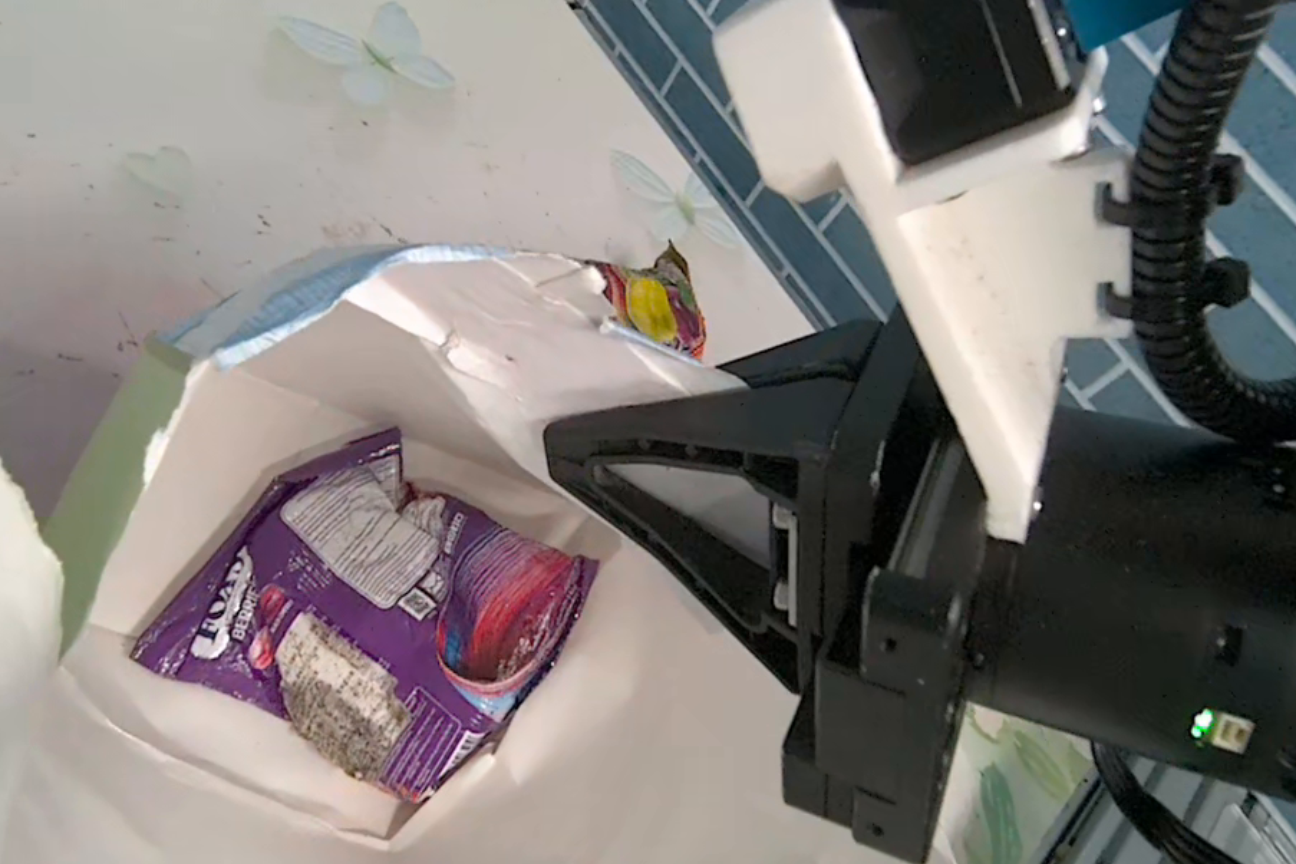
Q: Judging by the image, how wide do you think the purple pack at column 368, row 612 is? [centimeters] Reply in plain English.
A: My estimate is 12.1 cm.
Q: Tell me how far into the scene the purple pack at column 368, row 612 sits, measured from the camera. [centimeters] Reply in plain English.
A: 35.5 cm.
